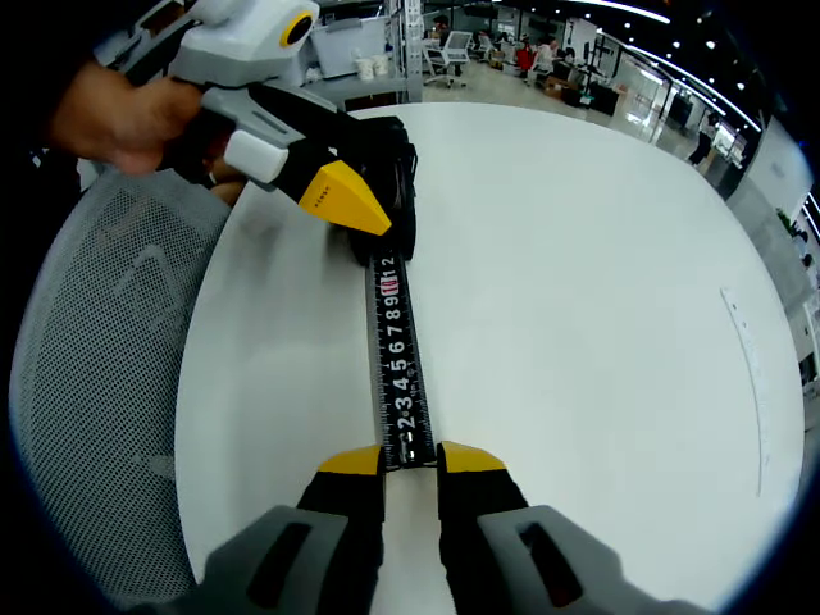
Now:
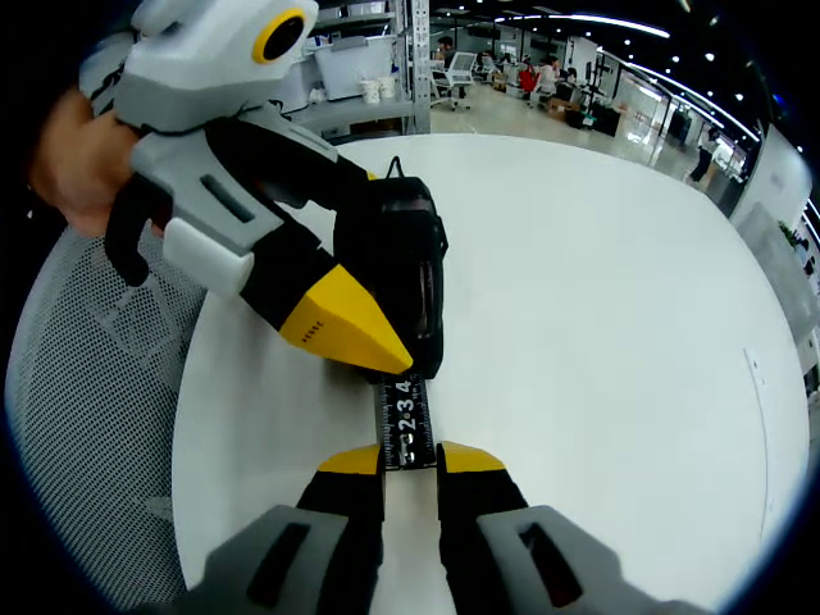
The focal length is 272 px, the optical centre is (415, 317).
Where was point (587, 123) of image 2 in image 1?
[584, 102]
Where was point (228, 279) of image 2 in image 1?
[272, 162]
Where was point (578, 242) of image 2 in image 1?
[541, 180]
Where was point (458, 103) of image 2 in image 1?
[453, 80]
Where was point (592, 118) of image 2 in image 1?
[590, 97]
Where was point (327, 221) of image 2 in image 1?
hidden
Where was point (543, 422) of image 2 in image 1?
[503, 298]
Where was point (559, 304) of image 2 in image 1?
[518, 219]
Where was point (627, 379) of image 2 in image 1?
[584, 278]
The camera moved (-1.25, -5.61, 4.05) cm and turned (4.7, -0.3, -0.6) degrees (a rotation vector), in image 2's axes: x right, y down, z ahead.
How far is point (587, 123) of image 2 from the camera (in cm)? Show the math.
Match in image 1: (584, 102)
Lens distortion: too large to triangulate
Depth ≈ 258.8 cm
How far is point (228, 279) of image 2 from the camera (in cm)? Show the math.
Match in image 1: (272, 162)
Lens distortion: too large to triangulate
Depth ≈ 6.5 cm
